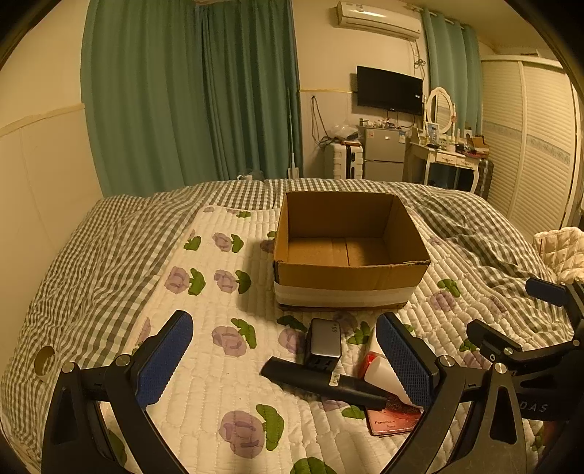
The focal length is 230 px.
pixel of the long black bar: (321,383)
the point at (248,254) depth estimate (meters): 0.420
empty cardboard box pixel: (347,281)
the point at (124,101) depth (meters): 0.784
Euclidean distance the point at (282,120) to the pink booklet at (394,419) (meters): 2.344
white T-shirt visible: no
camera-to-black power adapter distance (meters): 0.261
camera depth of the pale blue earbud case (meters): not in frame
